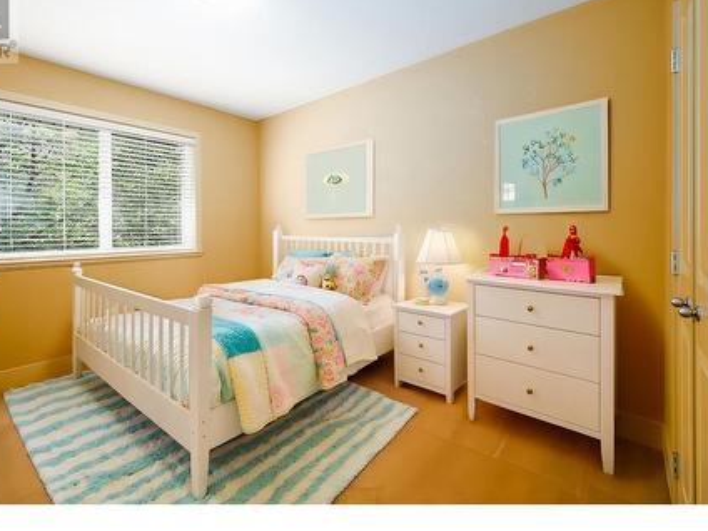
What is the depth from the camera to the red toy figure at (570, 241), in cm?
190.7
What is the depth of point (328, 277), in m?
2.77
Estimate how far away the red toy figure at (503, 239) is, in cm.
213.7
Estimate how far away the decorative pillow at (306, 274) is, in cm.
287.9
